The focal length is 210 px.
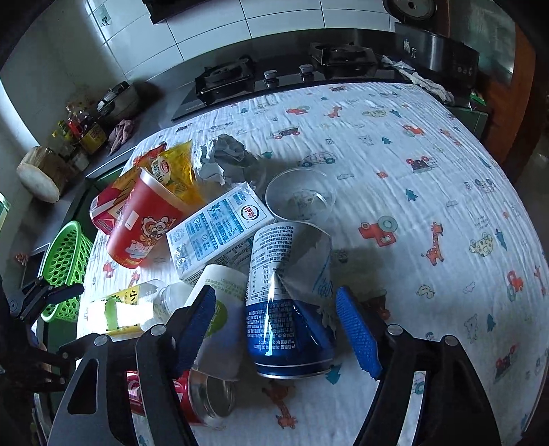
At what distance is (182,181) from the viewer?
0.249 metres

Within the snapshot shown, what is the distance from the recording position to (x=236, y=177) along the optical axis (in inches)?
9.74

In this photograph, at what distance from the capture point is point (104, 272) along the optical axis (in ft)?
0.856

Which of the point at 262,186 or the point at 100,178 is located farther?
the point at 100,178

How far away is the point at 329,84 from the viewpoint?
1.393ft

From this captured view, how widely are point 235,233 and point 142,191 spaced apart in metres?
0.127

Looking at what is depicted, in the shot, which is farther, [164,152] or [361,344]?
[164,152]

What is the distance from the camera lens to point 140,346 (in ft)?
0.192

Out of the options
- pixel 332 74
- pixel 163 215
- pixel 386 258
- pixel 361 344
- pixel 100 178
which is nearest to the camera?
pixel 361 344

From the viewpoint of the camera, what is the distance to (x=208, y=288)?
111mm

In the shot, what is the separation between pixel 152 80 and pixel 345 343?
3.943 feet

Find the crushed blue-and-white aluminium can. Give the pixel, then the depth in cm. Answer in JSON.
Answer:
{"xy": [288, 306], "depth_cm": 12.0}

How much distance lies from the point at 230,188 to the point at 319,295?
17.3 centimetres

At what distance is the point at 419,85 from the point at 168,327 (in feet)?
2.422

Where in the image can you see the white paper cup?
(219, 310)

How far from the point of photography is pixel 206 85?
0.609 metres

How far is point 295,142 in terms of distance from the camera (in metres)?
0.311

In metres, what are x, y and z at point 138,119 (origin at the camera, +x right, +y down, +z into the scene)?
(-0.590, -0.460, 0.707)

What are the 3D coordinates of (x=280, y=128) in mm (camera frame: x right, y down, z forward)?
(10, -165, 343)
